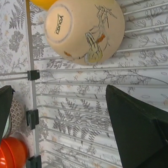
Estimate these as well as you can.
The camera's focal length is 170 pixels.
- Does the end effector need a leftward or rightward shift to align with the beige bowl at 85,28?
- My answer: right.
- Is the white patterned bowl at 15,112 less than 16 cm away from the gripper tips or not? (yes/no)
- No.
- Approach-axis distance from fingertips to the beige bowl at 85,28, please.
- Estimated 3.2 in.
